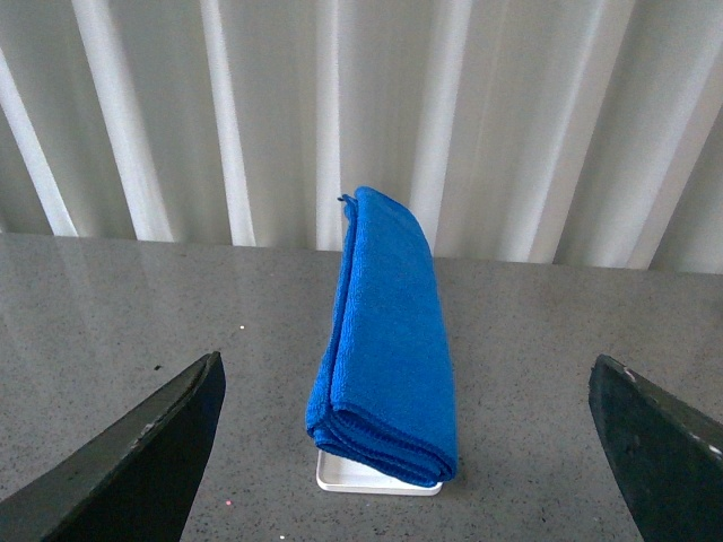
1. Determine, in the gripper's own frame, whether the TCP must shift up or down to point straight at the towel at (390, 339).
down
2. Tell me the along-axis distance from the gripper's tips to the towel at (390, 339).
~183 mm
